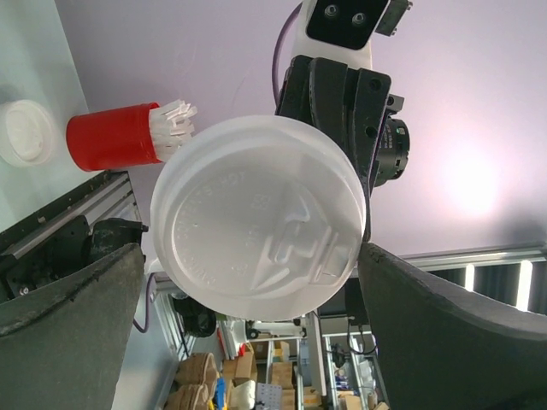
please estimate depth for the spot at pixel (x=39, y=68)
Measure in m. 0.572
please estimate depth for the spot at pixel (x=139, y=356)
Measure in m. 0.782
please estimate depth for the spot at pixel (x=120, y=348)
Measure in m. 0.122
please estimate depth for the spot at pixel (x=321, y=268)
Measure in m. 0.147
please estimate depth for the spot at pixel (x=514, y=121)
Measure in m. 0.738
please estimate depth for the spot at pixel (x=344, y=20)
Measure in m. 0.229
